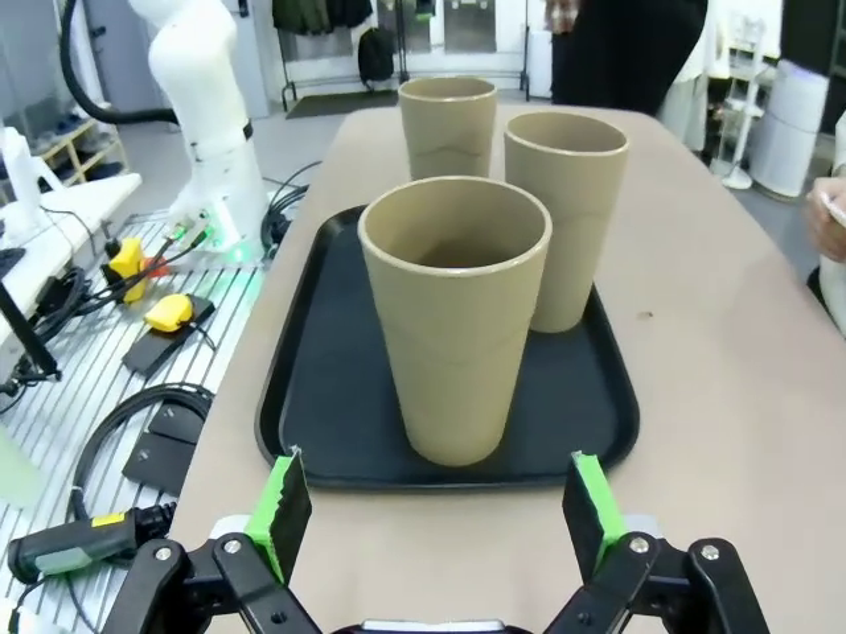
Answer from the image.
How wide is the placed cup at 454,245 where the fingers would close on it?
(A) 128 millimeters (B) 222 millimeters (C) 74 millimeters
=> (C)
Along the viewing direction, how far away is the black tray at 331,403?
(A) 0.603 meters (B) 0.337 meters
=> (B)
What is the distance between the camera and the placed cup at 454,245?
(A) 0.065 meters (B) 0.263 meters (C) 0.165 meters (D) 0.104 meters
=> (B)
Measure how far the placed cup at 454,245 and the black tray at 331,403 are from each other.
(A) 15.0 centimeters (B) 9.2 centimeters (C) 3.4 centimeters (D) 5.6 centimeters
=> (A)
